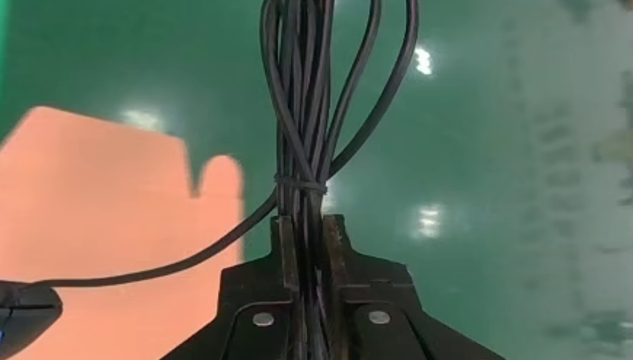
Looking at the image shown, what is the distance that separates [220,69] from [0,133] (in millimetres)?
277

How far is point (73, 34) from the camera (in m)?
0.558

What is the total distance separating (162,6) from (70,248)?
309 mm

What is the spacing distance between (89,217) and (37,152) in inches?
2.32

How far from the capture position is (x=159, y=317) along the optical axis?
1.582 ft

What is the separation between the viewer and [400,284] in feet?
0.423

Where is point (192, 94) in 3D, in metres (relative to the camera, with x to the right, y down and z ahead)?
(-0.130, -0.089, 0.663)

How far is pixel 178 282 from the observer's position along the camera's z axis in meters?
0.501

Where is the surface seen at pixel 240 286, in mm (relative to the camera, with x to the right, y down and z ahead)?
(-16, 22, 128)

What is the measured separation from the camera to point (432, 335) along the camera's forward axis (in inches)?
4.39

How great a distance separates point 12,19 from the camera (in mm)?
512

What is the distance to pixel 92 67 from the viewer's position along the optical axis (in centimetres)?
56.7

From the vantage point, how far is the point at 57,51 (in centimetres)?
54.1

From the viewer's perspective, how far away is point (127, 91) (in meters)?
0.594

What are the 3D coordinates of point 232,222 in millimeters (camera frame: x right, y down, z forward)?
(-74, 37, 551)
